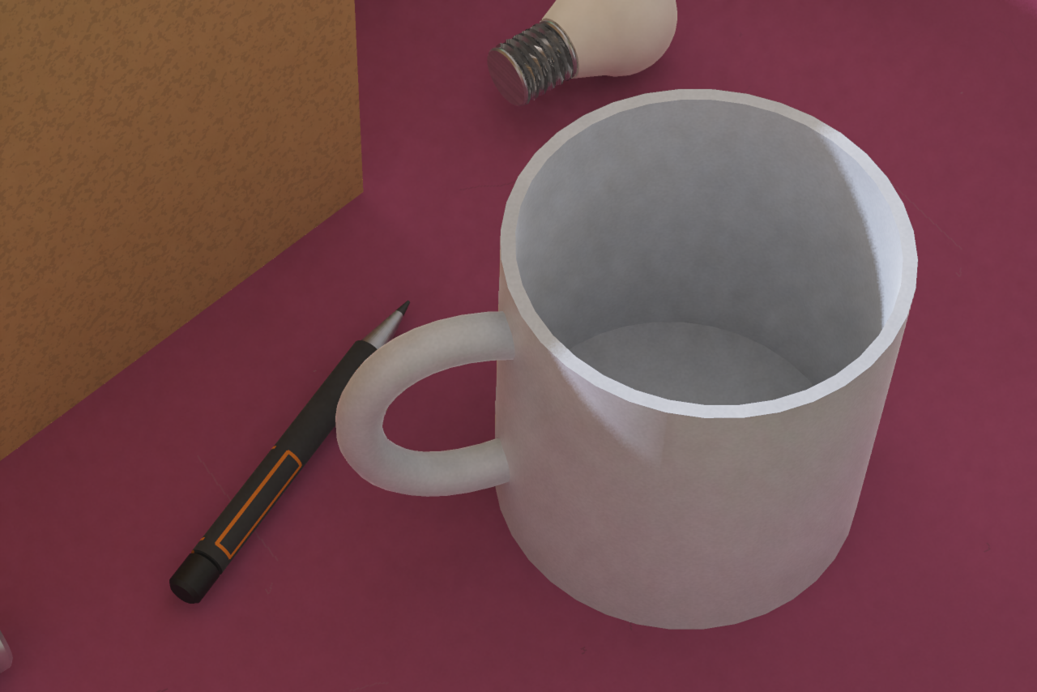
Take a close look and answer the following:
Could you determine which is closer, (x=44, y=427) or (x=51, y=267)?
(x=51, y=267)

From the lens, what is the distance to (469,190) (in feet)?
1.93

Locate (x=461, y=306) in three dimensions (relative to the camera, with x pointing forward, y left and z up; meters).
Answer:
(0.567, 0.014, 0.010)

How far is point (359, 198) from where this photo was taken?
1.923ft

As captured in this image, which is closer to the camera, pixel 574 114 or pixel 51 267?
pixel 51 267

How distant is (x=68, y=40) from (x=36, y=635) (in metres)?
0.13

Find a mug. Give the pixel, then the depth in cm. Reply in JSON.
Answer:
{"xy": [680, 306], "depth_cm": 55.6}

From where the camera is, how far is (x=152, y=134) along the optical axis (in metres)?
0.51

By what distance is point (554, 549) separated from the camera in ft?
1.68

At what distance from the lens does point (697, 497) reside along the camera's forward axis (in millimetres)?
472

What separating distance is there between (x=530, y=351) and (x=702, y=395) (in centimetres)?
9.3

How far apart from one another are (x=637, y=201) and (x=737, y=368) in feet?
0.18

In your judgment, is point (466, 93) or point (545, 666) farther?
point (466, 93)

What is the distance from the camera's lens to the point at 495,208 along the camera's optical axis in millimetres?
585

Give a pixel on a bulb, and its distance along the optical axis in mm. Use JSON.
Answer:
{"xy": [582, 44], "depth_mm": 589}

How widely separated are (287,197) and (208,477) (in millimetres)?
72

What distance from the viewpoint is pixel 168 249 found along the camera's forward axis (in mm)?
537

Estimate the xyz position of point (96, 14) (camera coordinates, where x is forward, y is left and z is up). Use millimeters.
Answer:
(466, 84, 66)

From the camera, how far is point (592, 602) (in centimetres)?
51.7
